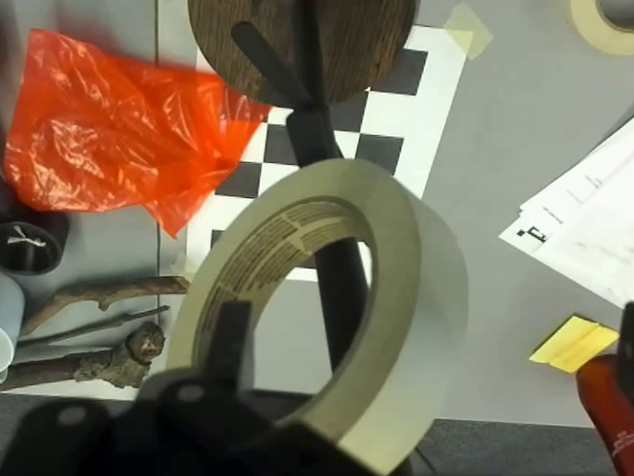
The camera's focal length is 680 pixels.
The extra depth of the spot at column 515, row 400 over the spot at column 384, row 115 is 0.263 metres.
From the camera's viewpoint, the closer of the spot at column 468, row 369 and the spot at column 547, row 26 is the spot at column 547, row 26.
Measured point to point, the spot at column 515, row 400 and the spot at column 547, row 26 are 0.487 metres apart.
The camera depth at the spot at column 140, row 124 is 0.550 metres.
In this image, the depth of the spot at column 333, row 76 is roughly 0.550 metres.
Relative to the camera, the spot at column 155, row 156 sits at a depth of 0.567 metres.
